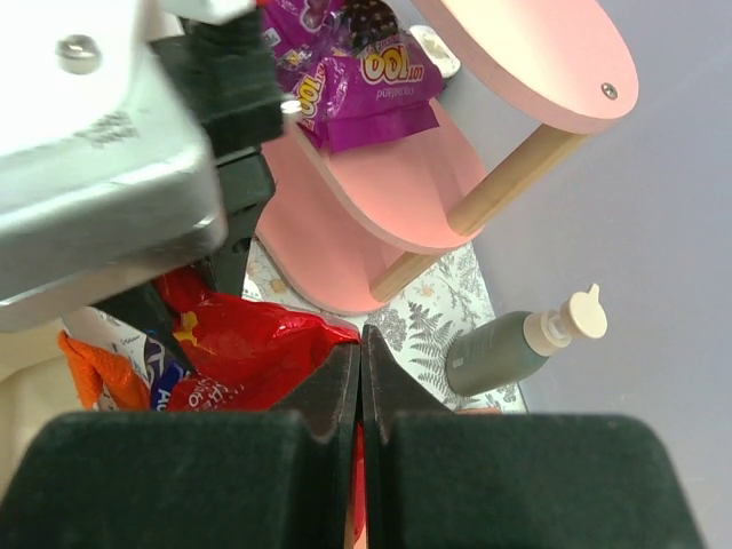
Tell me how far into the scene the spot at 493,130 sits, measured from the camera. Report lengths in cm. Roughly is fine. The spot at 493,130 sits about 68 cm away.
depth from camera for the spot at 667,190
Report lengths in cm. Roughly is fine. Close to 47 cm.
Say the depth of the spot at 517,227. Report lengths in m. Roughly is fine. Maybe 0.65 m.
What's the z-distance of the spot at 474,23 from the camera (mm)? Maybe 251 mm.
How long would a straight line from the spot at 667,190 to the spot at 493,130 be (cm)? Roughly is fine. ~27 cm
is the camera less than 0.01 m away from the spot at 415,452 nope
